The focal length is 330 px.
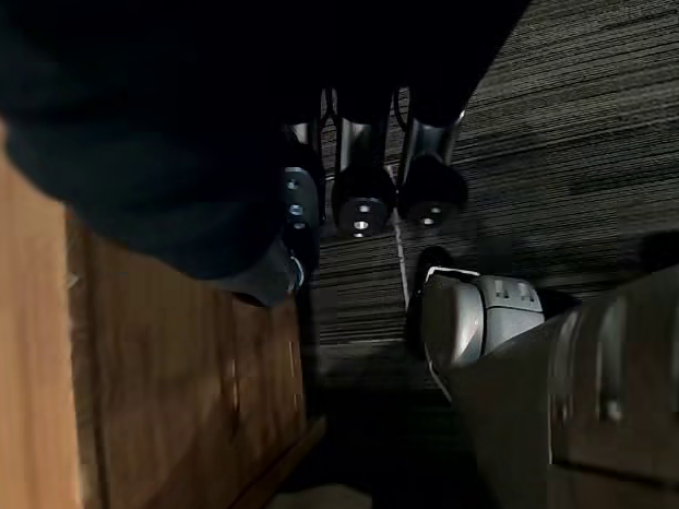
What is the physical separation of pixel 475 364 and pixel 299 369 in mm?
422

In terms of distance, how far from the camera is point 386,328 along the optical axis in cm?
58.5

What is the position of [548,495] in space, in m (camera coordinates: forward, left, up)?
(0.153, -0.099, -0.114)

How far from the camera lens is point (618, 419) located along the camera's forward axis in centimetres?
12.8

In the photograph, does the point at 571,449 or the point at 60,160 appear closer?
the point at 60,160

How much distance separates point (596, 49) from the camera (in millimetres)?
525

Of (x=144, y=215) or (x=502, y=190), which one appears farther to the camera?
(x=502, y=190)

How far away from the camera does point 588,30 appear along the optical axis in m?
0.529

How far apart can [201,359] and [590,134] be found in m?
0.631

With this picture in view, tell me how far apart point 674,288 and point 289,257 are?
14.1 centimetres

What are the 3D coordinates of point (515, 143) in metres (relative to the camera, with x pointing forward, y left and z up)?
(0.547, -0.283, 0.178)

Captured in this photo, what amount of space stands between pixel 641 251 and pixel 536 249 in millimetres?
139

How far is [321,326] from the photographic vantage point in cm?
61.5

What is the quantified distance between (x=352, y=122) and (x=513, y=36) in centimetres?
62.3

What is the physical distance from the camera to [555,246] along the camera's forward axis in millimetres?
525

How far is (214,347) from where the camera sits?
35.1cm

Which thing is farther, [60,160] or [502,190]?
[502,190]

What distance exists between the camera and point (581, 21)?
1.745 feet

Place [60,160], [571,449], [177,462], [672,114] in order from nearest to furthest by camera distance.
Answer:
1. [60,160]
2. [571,449]
3. [177,462]
4. [672,114]

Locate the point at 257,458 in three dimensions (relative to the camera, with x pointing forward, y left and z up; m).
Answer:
(0.405, 0.105, -0.259)

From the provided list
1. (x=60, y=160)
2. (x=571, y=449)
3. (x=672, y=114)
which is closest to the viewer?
(x=60, y=160)

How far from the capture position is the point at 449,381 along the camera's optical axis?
0.294m

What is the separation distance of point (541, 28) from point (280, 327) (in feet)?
2.100
